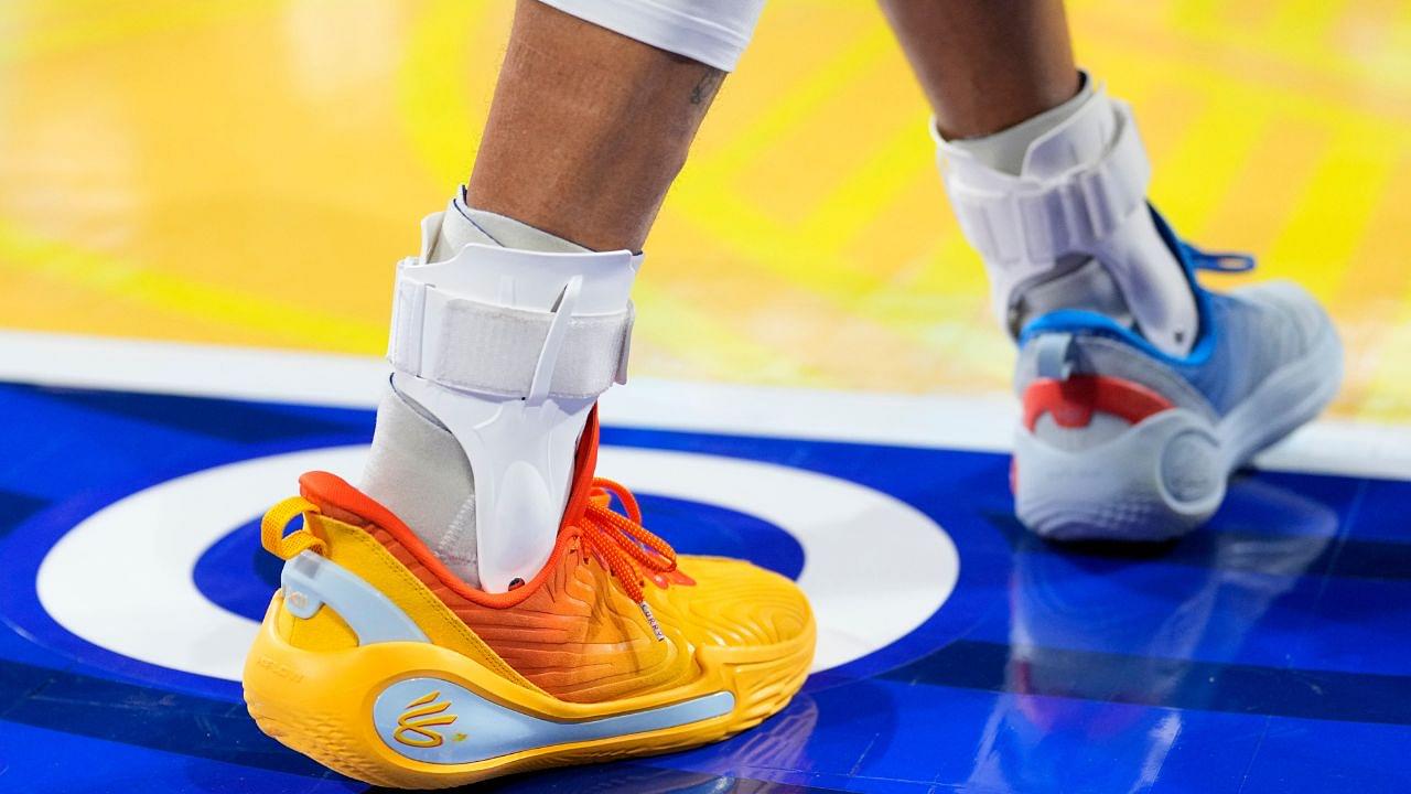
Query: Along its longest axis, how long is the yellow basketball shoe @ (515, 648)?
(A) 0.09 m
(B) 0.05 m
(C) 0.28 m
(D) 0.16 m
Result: (C)
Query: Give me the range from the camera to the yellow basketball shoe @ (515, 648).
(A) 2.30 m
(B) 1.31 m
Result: (B)
